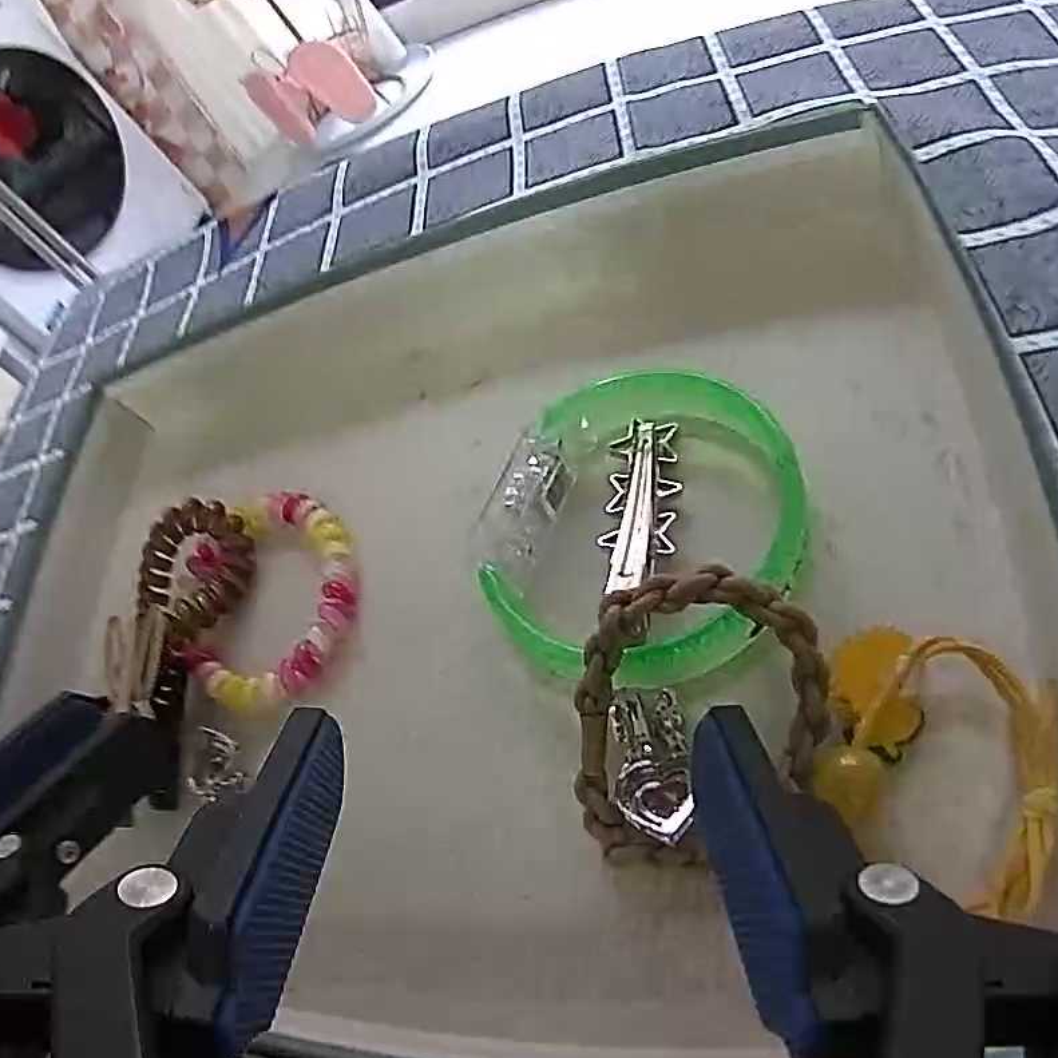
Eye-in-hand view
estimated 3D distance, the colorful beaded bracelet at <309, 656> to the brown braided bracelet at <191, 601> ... 4.9 centimeters.
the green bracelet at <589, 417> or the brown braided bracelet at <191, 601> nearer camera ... The green bracelet.
